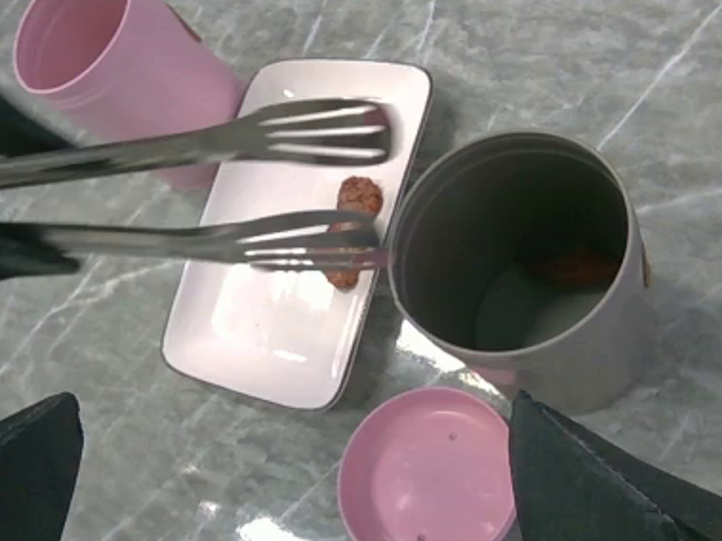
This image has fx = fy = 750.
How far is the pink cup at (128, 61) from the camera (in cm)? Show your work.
Real size ~ 9.9 cm
Edges: (73, 119), (174, 14)
Apparent size = sqrt((174 - 73)**2 + (119 - 14)**2) = 146 px
Distance = focal length * real size / apparent size = 750 * 9.9 / 146 = 50.9 cm
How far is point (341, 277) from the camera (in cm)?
50.2
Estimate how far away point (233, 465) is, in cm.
53.2
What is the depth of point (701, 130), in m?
0.447
